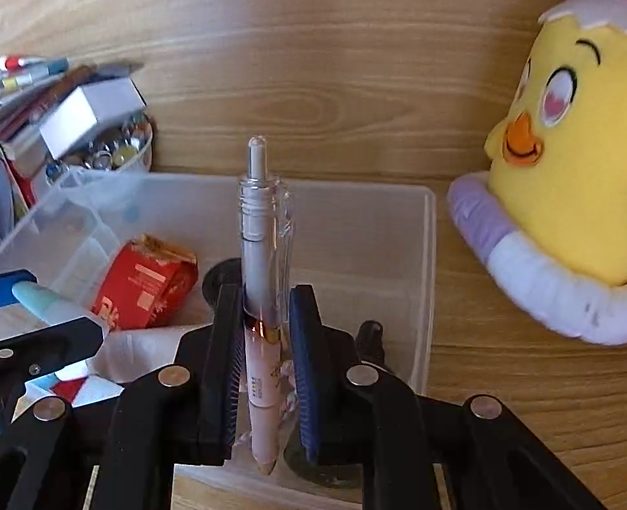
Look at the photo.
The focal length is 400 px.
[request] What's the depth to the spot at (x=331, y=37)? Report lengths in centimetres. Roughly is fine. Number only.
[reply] 26
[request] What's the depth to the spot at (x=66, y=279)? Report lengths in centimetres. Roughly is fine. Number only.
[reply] 27
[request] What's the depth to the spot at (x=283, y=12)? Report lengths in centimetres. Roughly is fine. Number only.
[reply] 26
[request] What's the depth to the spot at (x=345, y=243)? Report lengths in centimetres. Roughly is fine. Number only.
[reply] 25
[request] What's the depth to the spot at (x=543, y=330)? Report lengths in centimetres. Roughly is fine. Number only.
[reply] 22
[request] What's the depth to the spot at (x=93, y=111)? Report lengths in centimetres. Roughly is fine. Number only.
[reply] 27
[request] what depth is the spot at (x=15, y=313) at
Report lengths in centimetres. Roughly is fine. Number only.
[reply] 22
